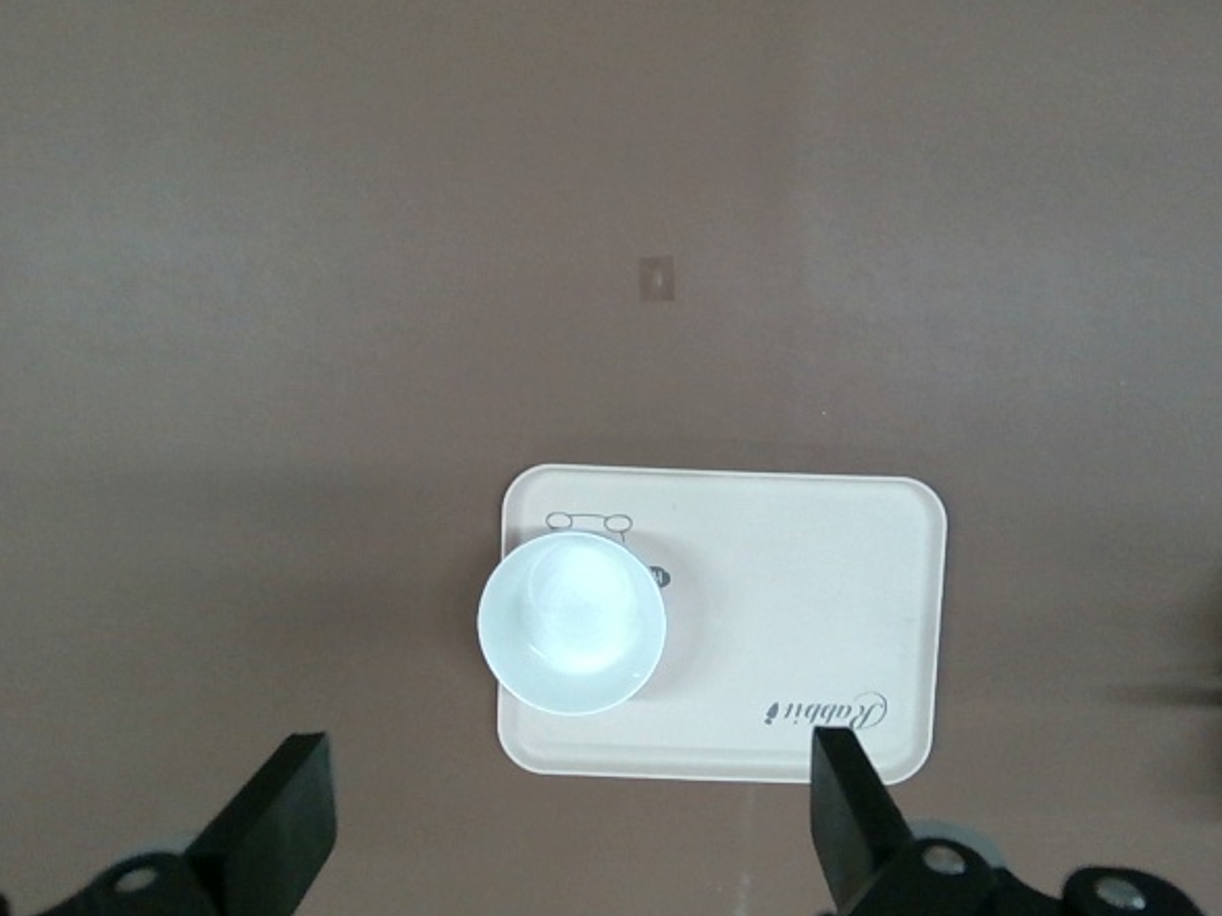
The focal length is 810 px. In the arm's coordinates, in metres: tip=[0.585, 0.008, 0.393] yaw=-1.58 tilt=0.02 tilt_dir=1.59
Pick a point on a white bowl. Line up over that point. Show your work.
White bowl: at (571, 617)
Where the gripper would land: (623, 479)
Gap right in the image ≈ -0.037 m
Gap up in the image ≈ -0.092 m
Image right, in the arm's axes = (cos(yaw), sin(yaw)) = (cos(-1.58), sin(-1.58)) = (-0.009, -1.000)
Image up, in the arm's axes = (-sin(yaw), cos(yaw)) = (1.000, -0.009)
Move = gap right × image right + gap up × image up = -0.037 × (-0.009, -1.000) + (-0.092) × (1.000, -0.009) = (-0.092, 0.038) m
Target = tip + move = (0.585, 0.008) + (-0.092, 0.038) = (0.493, 0.046) m
Length of the move = √((-0.092)² + 0.038²) = 0.100 m
Lined up to begin with (within 0.02 m)? 0.100 ≥ 0.02, so no
